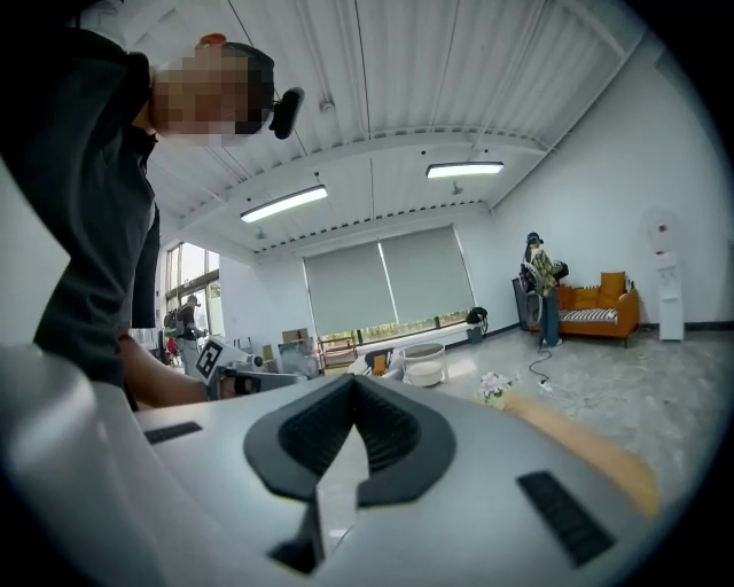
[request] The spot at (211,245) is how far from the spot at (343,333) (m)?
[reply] Approx. 3.0 m
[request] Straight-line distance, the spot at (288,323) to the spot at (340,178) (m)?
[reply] Approx. 3.0 m
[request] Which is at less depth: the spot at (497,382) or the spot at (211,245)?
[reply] The spot at (497,382)
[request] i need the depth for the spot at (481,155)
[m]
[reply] Approx. 1.8 m
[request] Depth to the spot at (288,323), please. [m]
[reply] Approx. 3.6 m
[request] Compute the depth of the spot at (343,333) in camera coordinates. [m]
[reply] Approx. 3.6 m
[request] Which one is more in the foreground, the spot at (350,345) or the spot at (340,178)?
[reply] The spot at (340,178)
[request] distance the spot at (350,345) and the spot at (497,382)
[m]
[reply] Approx. 3.1 m
